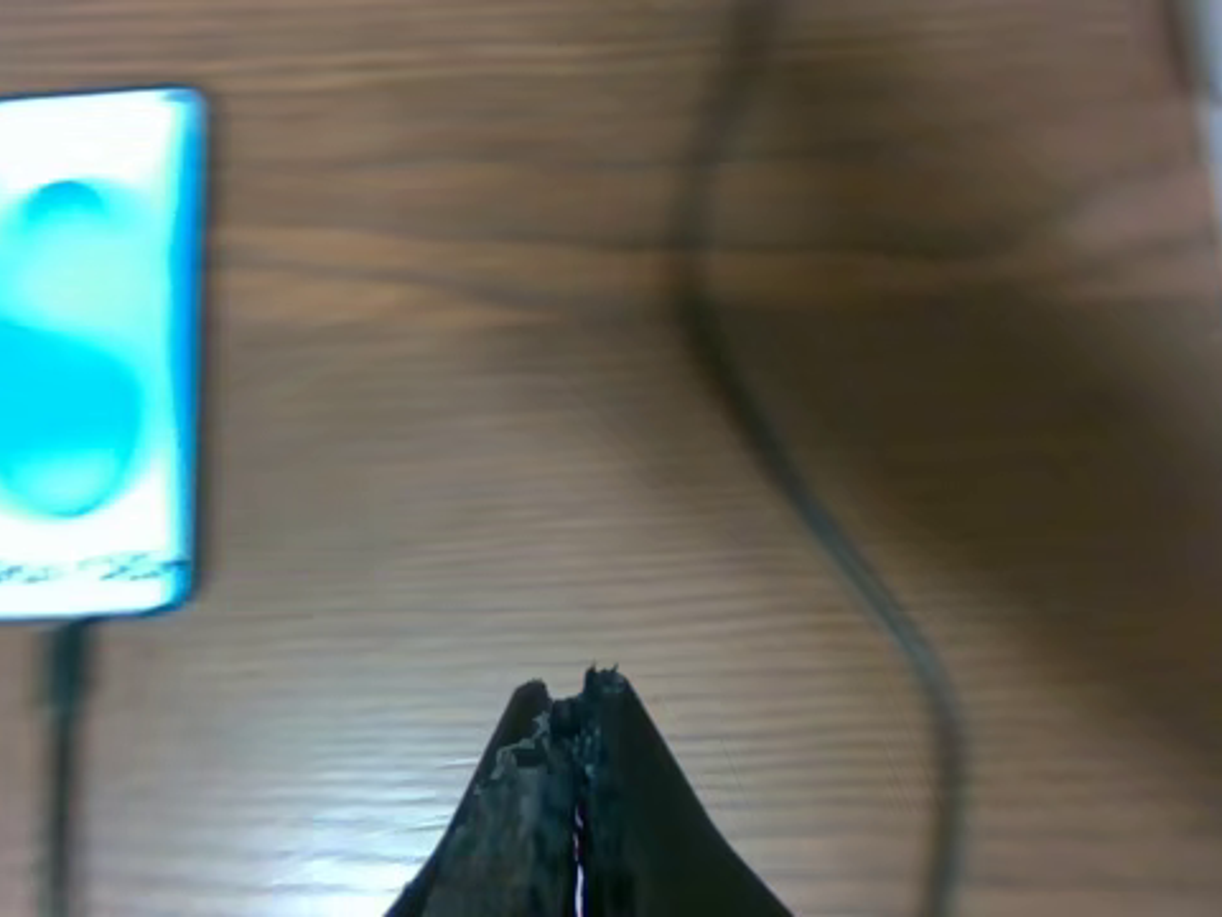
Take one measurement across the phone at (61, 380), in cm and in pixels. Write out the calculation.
Actual span: about 16.0 cm
Edges: (55, 618), (70, 96)
Span in the image = sqrt((70 - 55)^2 + (618 - 96)^2) = 522 px
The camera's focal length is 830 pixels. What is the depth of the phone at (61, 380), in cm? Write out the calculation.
Depth = focal length * actual span / span in the image = 830 * 16.0 / 522 = 25.4 cm
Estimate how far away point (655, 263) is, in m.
0.249
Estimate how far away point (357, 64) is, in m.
0.260
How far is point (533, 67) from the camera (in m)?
0.258
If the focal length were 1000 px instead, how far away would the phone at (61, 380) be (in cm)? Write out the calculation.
Depth = focal length * actual span / span in the image = 1000 * 16.0 / 522 = 30.7 cm
